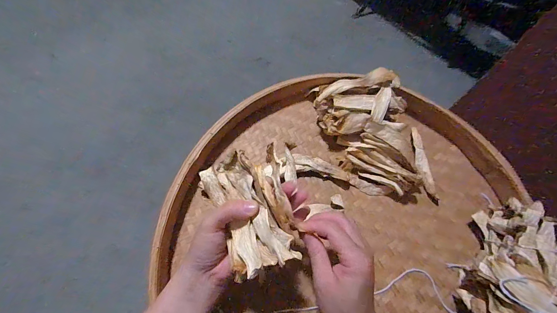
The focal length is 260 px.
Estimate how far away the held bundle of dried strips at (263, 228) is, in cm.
27.0
